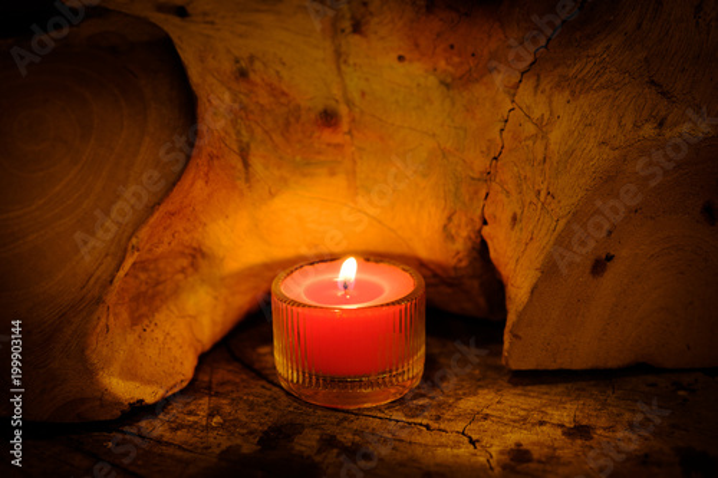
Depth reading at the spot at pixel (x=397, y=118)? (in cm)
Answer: Roughly 39.9 centimeters
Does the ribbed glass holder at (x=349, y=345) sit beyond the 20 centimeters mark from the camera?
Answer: Yes
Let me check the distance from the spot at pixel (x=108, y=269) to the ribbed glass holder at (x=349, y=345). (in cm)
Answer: Roughly 9.8 centimeters
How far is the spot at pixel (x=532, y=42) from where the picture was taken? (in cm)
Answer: Roughly 37.2 centimeters
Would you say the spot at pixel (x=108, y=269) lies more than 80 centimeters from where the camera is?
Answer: No
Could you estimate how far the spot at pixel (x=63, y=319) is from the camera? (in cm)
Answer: Roughly 37.4 centimeters
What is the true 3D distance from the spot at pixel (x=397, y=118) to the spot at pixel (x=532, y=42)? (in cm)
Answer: Roughly 6.3 centimeters
